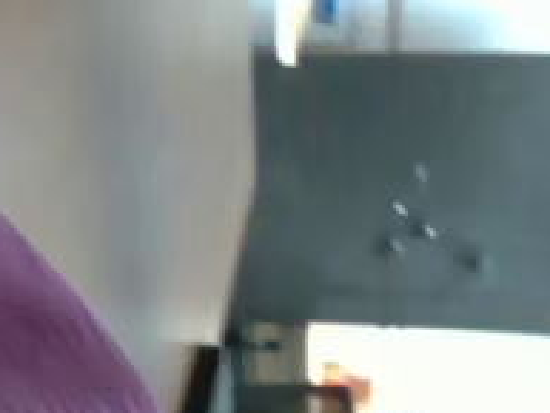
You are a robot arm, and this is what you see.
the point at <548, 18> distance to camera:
3.6m
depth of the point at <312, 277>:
4.1m
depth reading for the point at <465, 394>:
4.2m
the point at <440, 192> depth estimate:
3.9m
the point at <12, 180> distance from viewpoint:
0.3m
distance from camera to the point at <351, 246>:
4.0m
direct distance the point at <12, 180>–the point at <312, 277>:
3.9m
